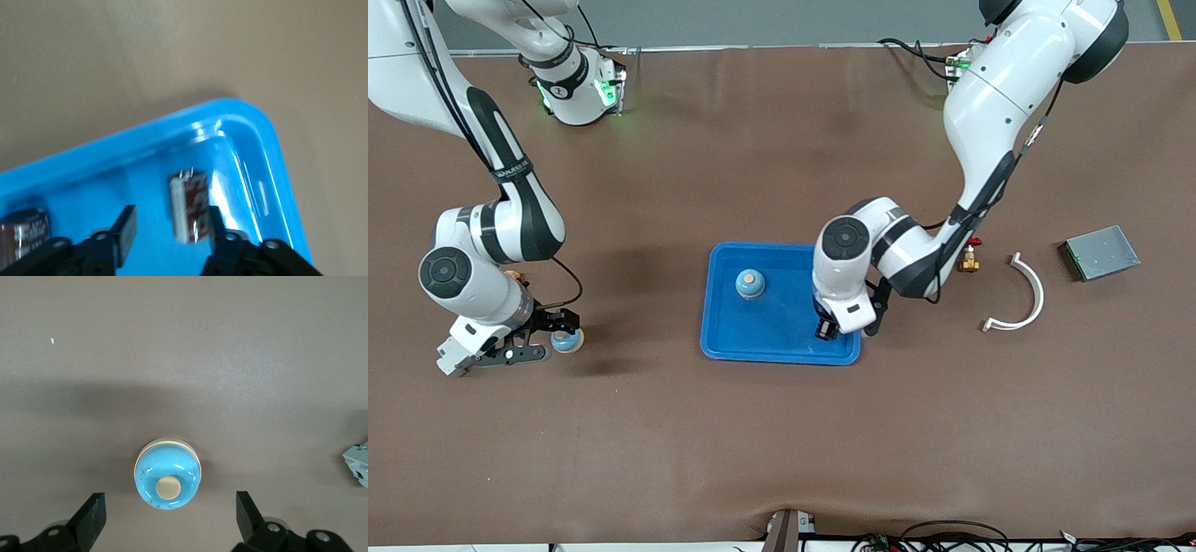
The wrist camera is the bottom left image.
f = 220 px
the white-grey breaker block at (x=358, y=465)–the spot at pixel (x=207, y=330) distance: 19.3 centimetres
camera range to the spot at pixel (x=185, y=454): 19.4 centimetres
the white-grey breaker block at (x=358, y=465) z-depth: 21.1 centimetres
distance from camera to the spot at pixel (x=234, y=452): 22.1 centimetres
the spot at pixel (x=42, y=395) depth value: 20.5 centimetres
the spot at pixel (x=277, y=305) camera distance: 20.6 centimetres
the spot at pixel (x=327, y=394) observed depth: 21.8 centimetres
